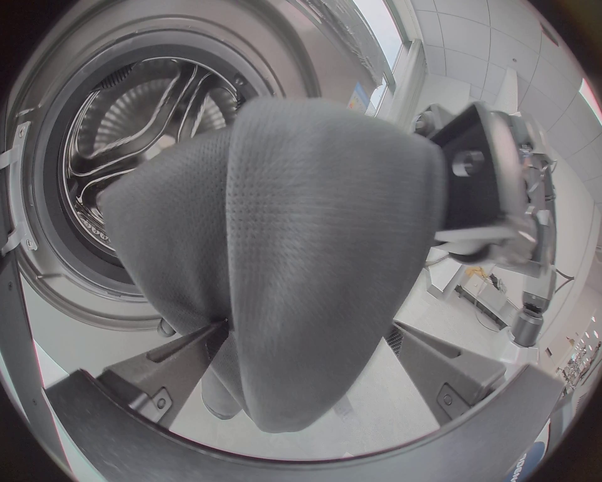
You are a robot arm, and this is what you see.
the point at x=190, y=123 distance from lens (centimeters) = 29.4
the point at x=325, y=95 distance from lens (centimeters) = 19.2
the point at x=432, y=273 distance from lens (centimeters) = 151.8
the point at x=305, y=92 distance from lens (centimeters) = 17.7
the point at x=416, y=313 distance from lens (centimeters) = 95.5
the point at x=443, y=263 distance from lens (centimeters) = 143.9
